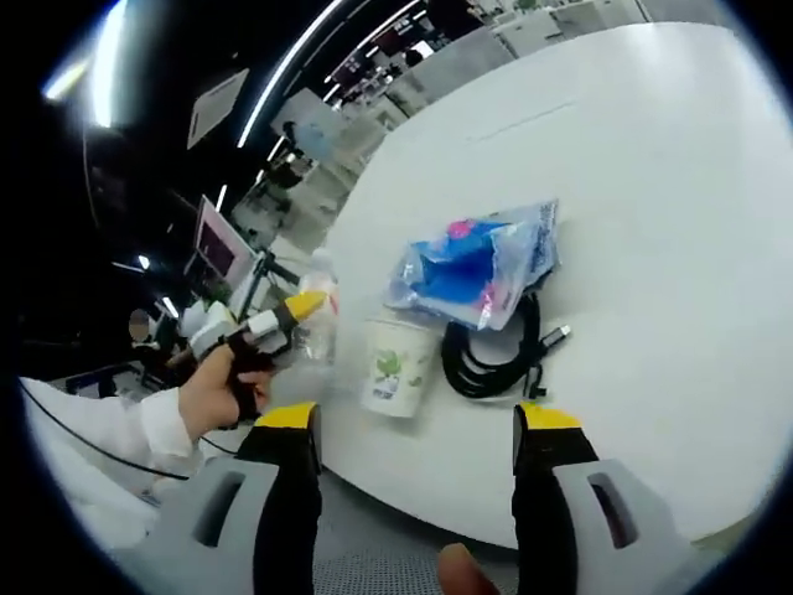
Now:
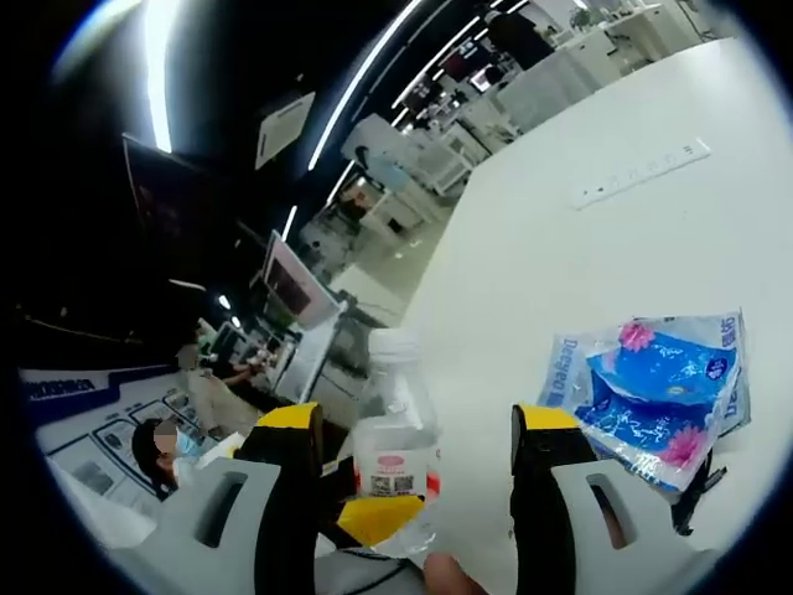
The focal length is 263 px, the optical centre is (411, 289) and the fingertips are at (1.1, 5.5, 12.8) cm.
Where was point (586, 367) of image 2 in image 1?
[417, 253]
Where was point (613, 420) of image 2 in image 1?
[439, 288]
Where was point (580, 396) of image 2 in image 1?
[413, 274]
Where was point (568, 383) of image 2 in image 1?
[405, 268]
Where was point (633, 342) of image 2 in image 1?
[459, 233]
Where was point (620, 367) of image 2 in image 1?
[445, 249]
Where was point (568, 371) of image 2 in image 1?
[407, 261]
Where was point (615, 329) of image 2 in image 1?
[446, 226]
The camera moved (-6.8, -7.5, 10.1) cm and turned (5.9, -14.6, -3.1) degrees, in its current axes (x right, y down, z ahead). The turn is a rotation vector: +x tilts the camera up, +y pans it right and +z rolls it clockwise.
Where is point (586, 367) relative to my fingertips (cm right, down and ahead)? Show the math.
Same point in image 1: (417, 253)
Lens distortion: too large to triangulate
Depth ~ 18.0 cm
Right of the camera ~ 14.9 cm
Down from the camera ~ 6.6 cm
From the fingertips = (right, down, depth) - fingertips = (14.9, 6.6, 18.0) - (1.1, 5.5, 12.8) = (13.8, 1.1, 5.2) cm
Between the fingers? no
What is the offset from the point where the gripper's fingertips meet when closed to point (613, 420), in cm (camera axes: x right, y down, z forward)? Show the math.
Same point in image 1: (439, 288)
Lens distortion: too large to triangulate
Depth ~ 14.0 cm
Right of the camera ~ 15.9 cm
Down from the camera ~ 10.3 cm
From the fingertips = (right, down, depth) - fingertips = (15.9, 10.3, 14.0) - (1.1, 5.5, 12.8) = (14.8, 4.8, 1.2) cm
Between the fingers? no
